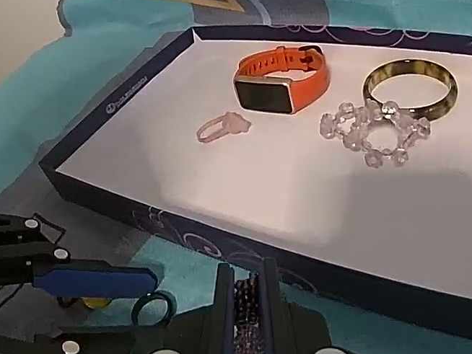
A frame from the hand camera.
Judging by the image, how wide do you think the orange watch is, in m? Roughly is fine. 0.06 m
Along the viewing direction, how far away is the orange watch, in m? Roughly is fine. 0.29 m
